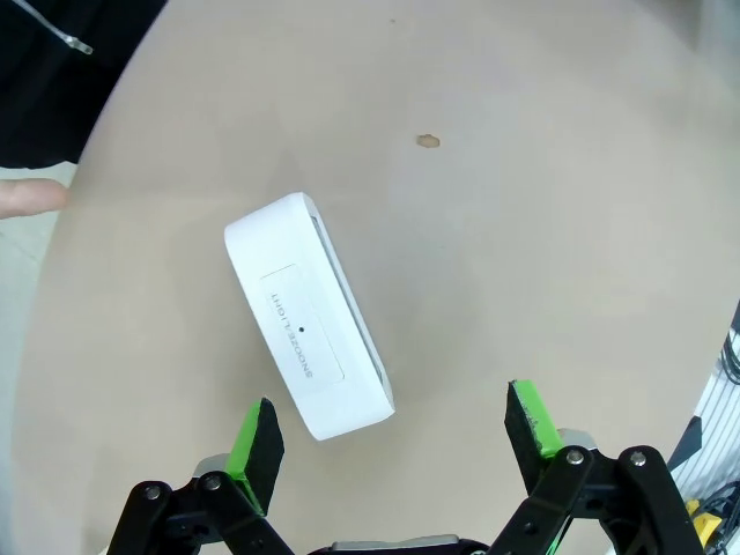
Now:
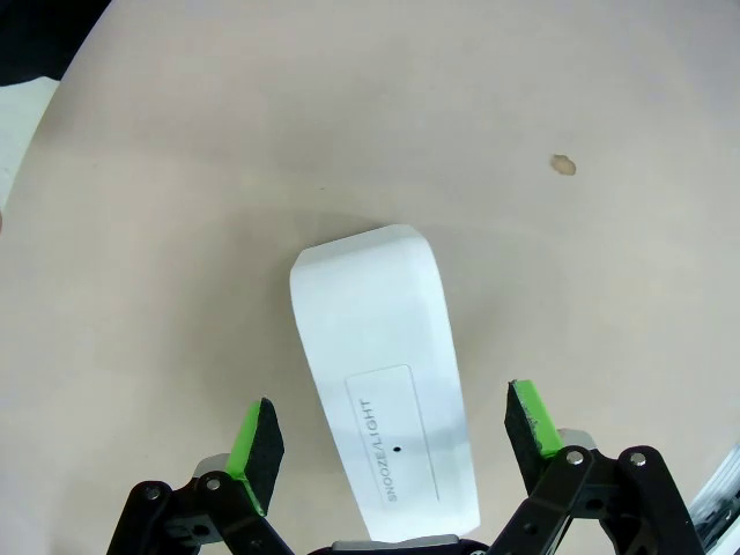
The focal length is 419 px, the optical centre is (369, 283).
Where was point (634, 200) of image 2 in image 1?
[499, 154]
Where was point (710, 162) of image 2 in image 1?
[575, 109]
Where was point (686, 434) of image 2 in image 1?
[638, 358]
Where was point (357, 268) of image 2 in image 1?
[260, 213]
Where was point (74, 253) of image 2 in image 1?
[103, 261]
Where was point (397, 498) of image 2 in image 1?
[314, 376]
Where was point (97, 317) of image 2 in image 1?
[120, 303]
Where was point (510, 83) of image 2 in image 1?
[375, 95]
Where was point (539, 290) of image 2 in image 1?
[430, 236]
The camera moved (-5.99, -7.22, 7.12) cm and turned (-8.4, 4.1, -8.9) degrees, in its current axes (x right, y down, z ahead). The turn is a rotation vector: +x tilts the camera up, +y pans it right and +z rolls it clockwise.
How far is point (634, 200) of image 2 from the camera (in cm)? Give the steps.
In image 1: (499, 154)
Lens distortion: too large to triangulate
Estimated depth ~ 20.1 cm
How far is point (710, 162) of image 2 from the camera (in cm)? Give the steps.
In image 1: (575, 109)
Lens distortion: too large to triangulate
Estimated depth ~ 20.0 cm
